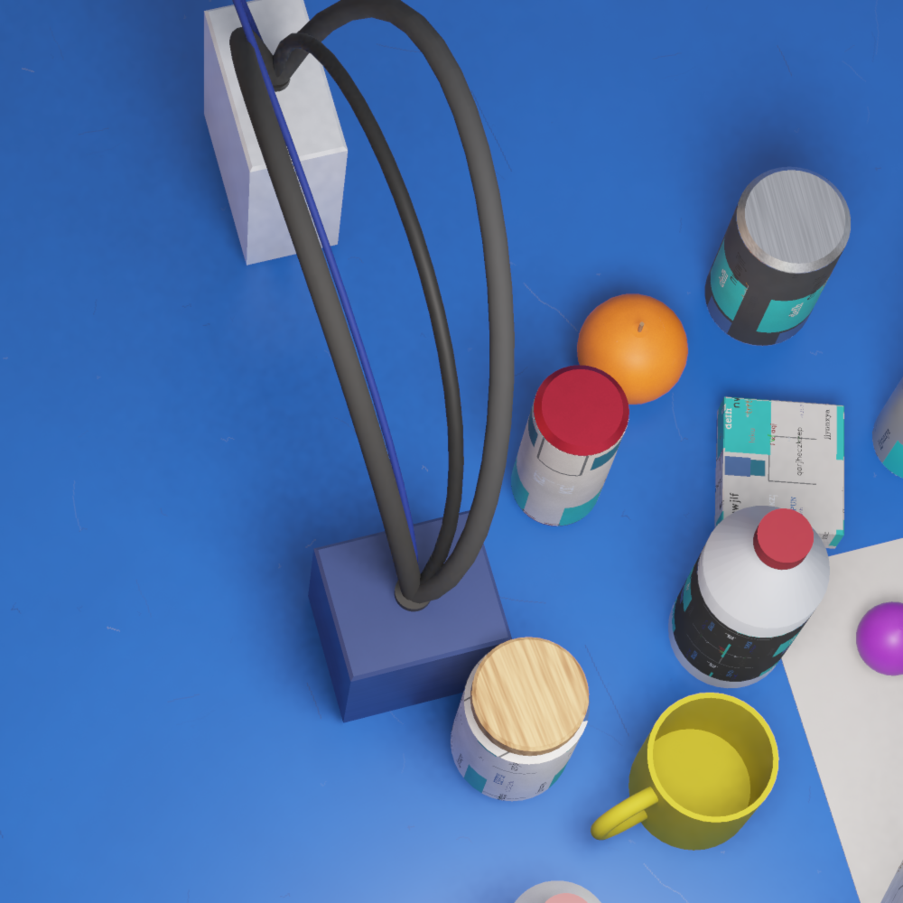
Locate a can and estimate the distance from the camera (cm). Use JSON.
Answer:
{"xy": [777, 256], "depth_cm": 166.4}

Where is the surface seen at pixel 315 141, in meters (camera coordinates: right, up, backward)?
(-0.076, 0.174, -1.649)

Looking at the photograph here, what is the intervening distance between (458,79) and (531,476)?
0.29 metres

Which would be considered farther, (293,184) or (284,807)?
(284,807)

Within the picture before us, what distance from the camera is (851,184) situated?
1819mm

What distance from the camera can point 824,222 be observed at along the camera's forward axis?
1674 millimetres

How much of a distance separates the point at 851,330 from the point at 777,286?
0.379ft

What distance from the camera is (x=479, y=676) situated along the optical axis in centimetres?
157.4

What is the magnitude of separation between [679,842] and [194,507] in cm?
34.1

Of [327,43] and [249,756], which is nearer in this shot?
[249,756]

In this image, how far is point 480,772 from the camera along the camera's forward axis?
64.17 inches

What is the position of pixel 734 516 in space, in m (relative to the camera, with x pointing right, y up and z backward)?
(0.154, -0.035, -1.599)

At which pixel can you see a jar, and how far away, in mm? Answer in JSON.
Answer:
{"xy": [520, 719], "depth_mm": 1568}

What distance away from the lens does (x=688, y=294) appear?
178.5cm

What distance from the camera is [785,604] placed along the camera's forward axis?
1575 millimetres

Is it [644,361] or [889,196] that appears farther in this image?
[889,196]

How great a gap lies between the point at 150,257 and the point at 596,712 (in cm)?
38.2

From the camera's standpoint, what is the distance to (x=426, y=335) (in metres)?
1.76

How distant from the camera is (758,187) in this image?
5.504ft
